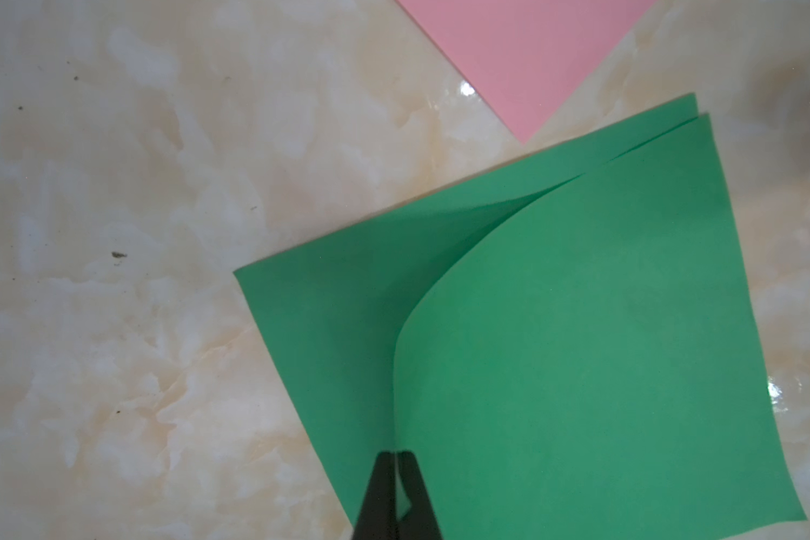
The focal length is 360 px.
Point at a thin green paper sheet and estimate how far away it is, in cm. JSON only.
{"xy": [548, 297], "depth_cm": 14.7}
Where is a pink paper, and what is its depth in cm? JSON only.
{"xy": [526, 17], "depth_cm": 12.6}
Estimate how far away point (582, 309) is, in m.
0.149
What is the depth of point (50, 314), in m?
0.158
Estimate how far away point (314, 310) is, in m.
0.152
